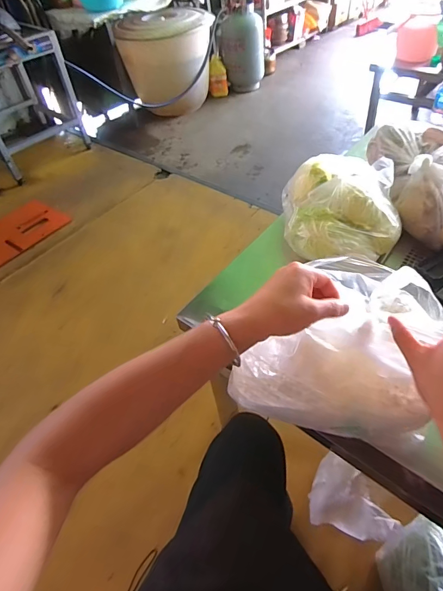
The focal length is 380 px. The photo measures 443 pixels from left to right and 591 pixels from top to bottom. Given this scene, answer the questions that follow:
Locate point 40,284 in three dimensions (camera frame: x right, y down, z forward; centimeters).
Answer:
(-72.1, -5.1, 156.8)

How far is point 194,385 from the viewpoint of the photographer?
37.6 centimetres

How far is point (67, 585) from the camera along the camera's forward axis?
95.1 centimetres

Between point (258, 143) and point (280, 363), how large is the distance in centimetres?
221.6

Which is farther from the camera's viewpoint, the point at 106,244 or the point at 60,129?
the point at 60,129

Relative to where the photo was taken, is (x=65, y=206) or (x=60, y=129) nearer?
(x=65, y=206)

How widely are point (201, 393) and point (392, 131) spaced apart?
87.5 centimetres

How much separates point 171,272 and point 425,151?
0.99 metres

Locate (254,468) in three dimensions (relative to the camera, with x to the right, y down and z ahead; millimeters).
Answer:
(52, 254, 595)

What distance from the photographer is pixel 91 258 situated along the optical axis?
5.327 feet

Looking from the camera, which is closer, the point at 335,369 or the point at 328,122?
the point at 335,369

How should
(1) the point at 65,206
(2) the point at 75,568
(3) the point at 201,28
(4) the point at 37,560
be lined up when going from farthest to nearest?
(3) the point at 201,28, (1) the point at 65,206, (2) the point at 75,568, (4) the point at 37,560

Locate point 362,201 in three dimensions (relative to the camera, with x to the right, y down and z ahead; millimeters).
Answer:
(255, -171, 654)

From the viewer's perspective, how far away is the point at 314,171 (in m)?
0.69

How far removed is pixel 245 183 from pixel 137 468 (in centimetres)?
155.4

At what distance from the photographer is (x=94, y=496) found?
103.4cm

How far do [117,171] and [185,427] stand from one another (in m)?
1.45

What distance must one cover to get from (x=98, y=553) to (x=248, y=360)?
2.539ft

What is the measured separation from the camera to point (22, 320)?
1.46m

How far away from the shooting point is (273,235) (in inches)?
30.97

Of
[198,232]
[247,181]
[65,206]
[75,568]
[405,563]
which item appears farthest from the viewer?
[247,181]

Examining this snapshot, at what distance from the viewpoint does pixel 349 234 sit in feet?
2.18

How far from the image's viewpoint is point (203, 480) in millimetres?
615
